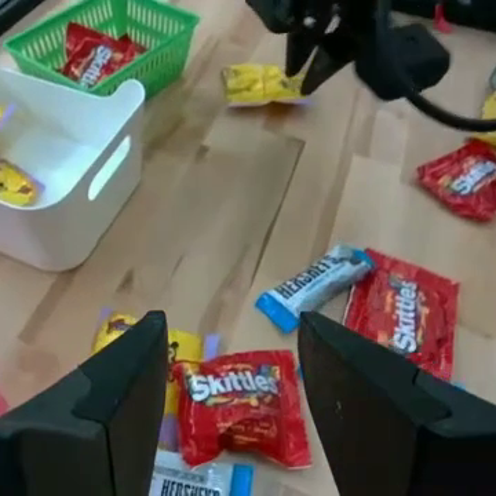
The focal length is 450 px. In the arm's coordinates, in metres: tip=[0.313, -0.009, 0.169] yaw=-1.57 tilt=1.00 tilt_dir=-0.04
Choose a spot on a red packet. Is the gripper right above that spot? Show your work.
Red packet: pixel (241, 401)
Spot straight below the gripper: (197, 468)
Error right in the picture: about 0.025 m
Error up in the picture: about 0.036 m
Picture right, in the arm's axes = (cos(yaw), sin(yaw)) = (cos(-1.57), sin(-1.57)) = (0.001, -1.000)
Picture up, in the arm's axes = (-sin(yaw), cos(yaw)) = (1.000, 0.001)
Move = error right * picture right + error up * picture up = 0.025 * (0.001, -1.000) + 0.036 * (1.000, 0.001) = (0.036, -0.025) m
Goal = tip + move = (0.313, -0.009) + (0.036, -0.025) = (0.349, -0.034) m
Distance to move = sqrt(0.036^2 + (-0.025)^2) = 0.044 m
Lined up (within 0.02 m)? 0.044 >= 0.02, so no
